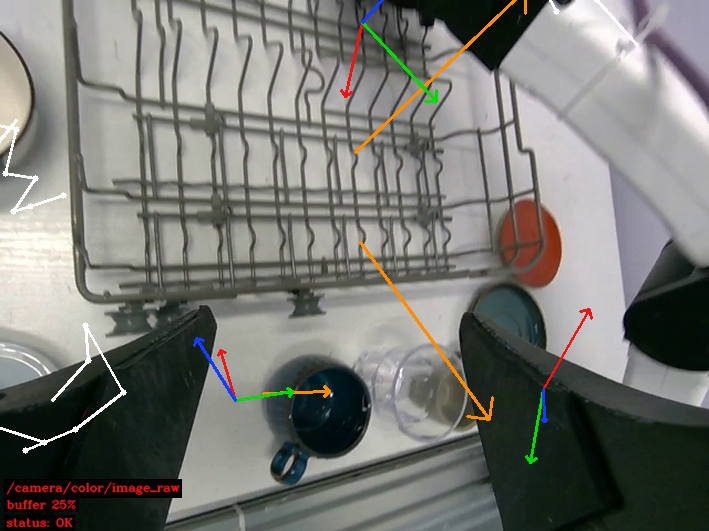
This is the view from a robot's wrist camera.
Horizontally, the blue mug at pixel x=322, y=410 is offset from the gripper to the left.
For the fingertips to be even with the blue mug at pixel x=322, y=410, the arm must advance 0.076 m.
